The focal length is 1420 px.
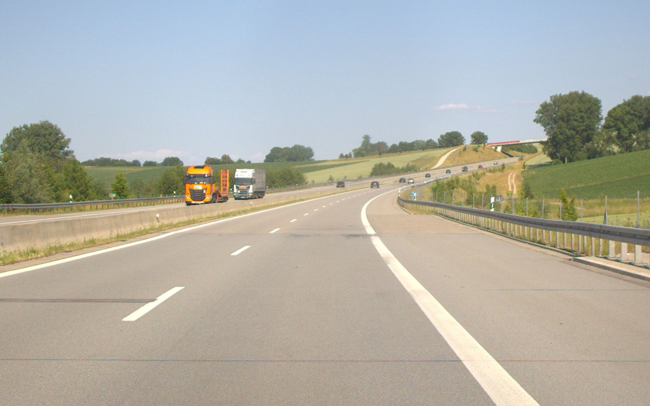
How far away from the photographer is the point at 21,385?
1102 cm

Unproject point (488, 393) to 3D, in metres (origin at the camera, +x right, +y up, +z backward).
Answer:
(1.25, -1.45, -10.88)

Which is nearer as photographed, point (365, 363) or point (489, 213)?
point (365, 363)

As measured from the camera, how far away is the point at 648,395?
10750mm

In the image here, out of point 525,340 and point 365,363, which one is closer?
point 365,363

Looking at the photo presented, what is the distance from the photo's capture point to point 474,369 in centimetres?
1226

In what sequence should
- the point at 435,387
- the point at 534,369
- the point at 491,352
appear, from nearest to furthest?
the point at 435,387 < the point at 534,369 < the point at 491,352

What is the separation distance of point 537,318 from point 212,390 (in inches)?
272

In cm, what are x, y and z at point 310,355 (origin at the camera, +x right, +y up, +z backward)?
(-14, -142, -1339)

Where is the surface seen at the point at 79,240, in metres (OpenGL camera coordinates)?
(-6.52, -0.99, -37.84)

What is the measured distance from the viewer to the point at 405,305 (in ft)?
62.5

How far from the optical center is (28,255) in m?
30.7

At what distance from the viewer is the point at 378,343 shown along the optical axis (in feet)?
47.0

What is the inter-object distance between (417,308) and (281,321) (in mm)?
2476

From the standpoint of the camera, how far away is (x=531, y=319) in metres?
17.1

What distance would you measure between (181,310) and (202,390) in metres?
7.16

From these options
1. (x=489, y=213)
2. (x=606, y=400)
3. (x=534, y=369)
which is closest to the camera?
(x=606, y=400)

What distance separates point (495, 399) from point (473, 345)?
3732mm

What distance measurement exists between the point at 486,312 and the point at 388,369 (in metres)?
5.81

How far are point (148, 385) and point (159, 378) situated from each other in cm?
44

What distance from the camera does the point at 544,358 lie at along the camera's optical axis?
13.1 meters

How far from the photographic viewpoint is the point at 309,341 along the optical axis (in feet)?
47.8

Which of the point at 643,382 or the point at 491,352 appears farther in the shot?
the point at 491,352
